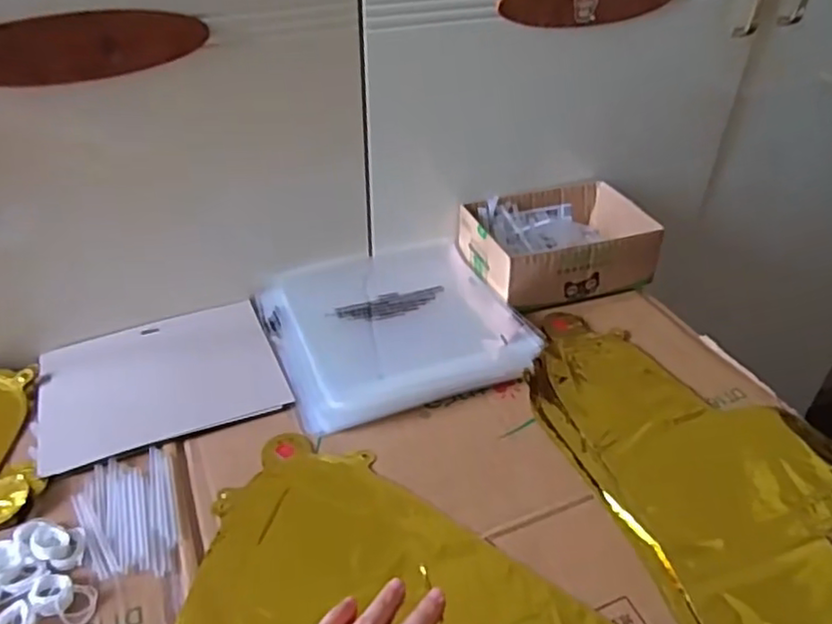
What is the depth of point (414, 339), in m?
0.647
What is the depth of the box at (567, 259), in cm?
72.6
